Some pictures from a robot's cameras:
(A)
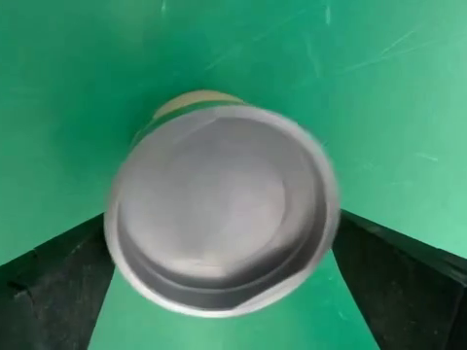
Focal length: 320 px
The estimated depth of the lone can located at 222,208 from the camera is 98 mm.
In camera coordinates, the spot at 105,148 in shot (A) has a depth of 138 mm.
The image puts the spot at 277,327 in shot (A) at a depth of 187 mm.
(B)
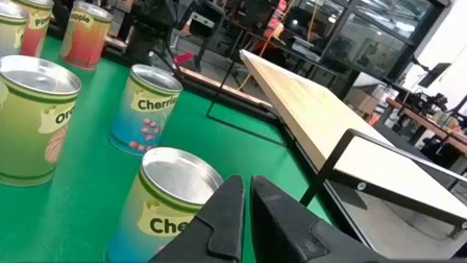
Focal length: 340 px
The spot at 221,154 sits 560 mm from the camera.
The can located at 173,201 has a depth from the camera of 230 mm.
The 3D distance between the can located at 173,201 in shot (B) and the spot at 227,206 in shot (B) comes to 156 mm.
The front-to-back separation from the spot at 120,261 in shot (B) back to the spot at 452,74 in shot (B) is 4387 mm.
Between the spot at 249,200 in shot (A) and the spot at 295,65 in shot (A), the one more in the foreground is the spot at 249,200 in shot (A).
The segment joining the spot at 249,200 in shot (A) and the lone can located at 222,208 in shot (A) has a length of 8 mm.
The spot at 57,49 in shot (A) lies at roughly 126 mm from the camera.
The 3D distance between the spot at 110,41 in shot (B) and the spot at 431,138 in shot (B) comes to 3947 mm.
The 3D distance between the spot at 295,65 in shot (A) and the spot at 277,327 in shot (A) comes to 144 mm.
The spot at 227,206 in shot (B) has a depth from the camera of 82 mm.
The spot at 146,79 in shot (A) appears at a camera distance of 133 mm.
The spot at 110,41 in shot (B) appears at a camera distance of 736 mm.
